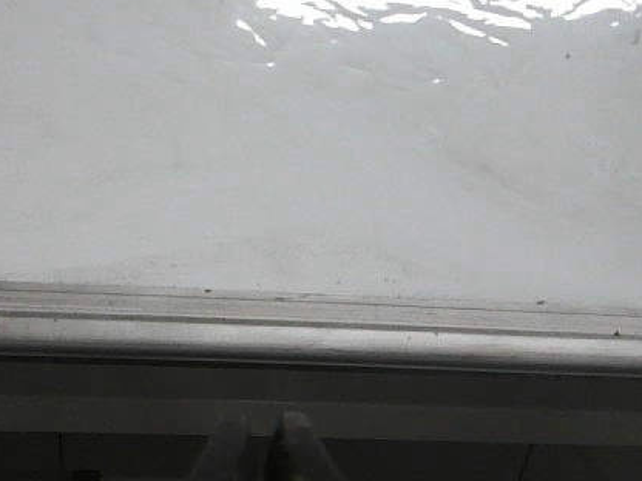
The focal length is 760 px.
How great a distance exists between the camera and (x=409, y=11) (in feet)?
0.882

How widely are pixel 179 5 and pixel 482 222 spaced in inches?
4.93

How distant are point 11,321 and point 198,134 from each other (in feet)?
0.273

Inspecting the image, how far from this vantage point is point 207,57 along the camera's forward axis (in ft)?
0.832

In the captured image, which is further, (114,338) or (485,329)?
(485,329)

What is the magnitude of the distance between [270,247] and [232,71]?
61mm

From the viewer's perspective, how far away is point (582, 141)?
27.2cm

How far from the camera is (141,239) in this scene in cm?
24.0

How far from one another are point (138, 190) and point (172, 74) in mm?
41

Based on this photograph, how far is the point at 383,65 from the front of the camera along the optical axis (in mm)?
264

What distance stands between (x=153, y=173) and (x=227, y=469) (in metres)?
0.166

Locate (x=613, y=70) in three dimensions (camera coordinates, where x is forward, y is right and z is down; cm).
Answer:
(27.8, 10.2, -6.0)

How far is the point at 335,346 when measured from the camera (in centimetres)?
24.0

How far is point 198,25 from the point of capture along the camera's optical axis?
25.5 centimetres

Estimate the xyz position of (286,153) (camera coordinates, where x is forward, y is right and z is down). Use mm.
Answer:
(253, -12, -29)

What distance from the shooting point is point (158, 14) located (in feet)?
0.830

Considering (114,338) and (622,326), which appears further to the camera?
(622,326)

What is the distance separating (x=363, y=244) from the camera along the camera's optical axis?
0.830ft

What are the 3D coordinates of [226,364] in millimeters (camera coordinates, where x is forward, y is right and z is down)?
(237, -30, 39)

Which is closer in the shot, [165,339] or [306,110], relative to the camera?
[165,339]

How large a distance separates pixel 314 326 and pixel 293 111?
2.84 inches
